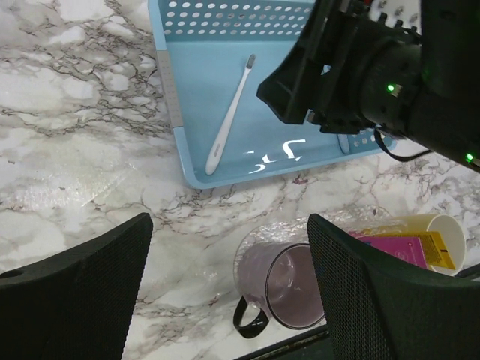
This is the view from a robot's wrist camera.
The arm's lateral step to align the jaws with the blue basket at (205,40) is 4.3 cm left.
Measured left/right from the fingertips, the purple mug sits 5.0 cm right.
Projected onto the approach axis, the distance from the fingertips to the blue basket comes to 32.4 cm.
